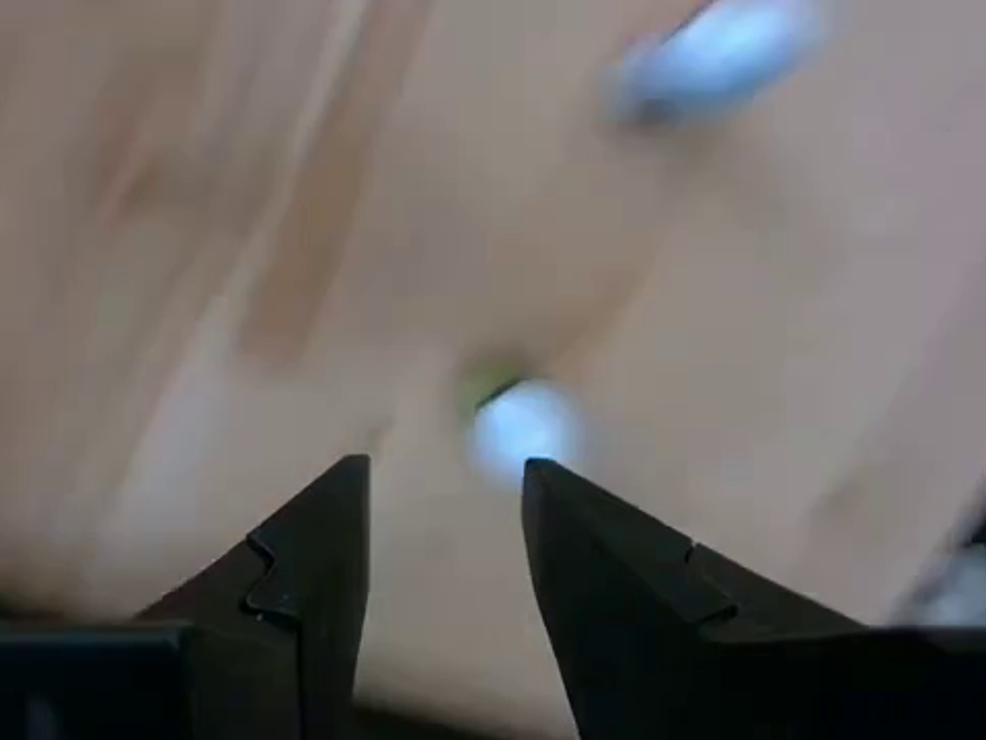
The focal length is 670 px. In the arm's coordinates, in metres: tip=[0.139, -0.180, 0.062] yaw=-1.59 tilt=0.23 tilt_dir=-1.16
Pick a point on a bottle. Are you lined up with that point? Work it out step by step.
Bottle: at (522, 428)
Going straight down, the gripper lands at: (381, 383)
Gap right in the image ~ 0.040 m
Gap up in the image ~ -0.015 m
Image right, in the arm's axes = (cos(yaw), sin(yaw)) = (cos(-1.59), sin(-1.59)) = (-0.019, -1.000)
Image up, in the arm's axes = (-sin(yaw), cos(yaw)) = (1.000, -0.019)
Move = gap right * image right + gap up * image up = 0.040 * (-0.019, -1.000) + (-0.015) * (1.000, -0.019) = (-0.016, -0.040) m
New position = tip + move = (0.139, -0.180) + (-0.016, -0.040) = (0.123, -0.220) m
Length of the move = sqrt((-0.016)**2 + (-0.040)**2) = 0.043 m
Lined up (within 0.02 m)? 0.043 >= 0.02, so no
